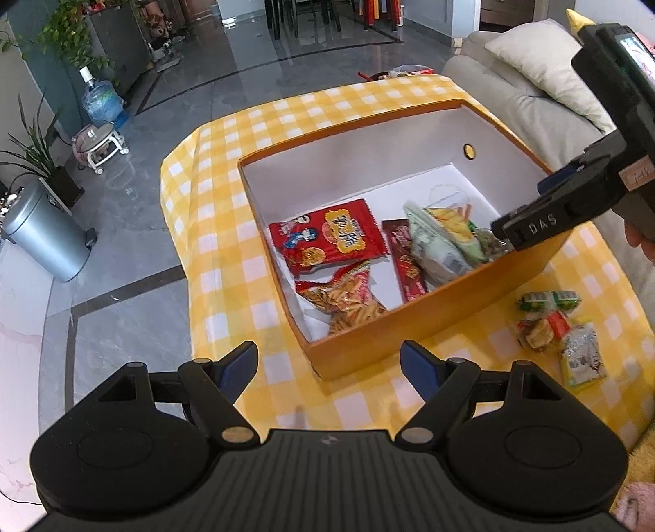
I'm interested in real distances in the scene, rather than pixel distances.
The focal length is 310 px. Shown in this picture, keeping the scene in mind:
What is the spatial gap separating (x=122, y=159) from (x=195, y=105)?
562mm

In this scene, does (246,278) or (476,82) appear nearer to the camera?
(246,278)

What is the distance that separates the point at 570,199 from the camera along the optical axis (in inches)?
5.10

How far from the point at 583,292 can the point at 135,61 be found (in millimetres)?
3499

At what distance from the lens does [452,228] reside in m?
0.271

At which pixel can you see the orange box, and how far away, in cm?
(369,348), 23.5 cm

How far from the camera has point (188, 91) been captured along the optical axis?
174.1cm

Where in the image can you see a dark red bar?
[405, 266]

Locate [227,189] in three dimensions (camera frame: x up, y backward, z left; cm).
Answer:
(13.1, -44.1, 15.6)

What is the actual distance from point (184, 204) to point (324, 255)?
15.19 inches

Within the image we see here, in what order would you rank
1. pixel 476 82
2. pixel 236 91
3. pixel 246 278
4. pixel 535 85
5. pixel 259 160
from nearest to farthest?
pixel 259 160 → pixel 246 278 → pixel 535 85 → pixel 476 82 → pixel 236 91

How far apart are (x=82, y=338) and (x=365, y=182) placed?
1.065 metres

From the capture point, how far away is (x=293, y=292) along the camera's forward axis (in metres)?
0.312

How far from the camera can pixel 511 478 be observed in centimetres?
4.1

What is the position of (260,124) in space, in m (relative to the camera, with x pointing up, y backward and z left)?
(0.291, -0.533, 0.132)

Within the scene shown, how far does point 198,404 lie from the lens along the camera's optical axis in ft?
0.236

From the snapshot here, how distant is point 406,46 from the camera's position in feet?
5.839

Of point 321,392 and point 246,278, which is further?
point 246,278

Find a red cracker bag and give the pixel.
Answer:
(328,237)

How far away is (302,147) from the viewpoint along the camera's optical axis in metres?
0.310

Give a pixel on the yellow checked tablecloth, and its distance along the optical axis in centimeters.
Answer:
[229,262], 36.7 centimeters
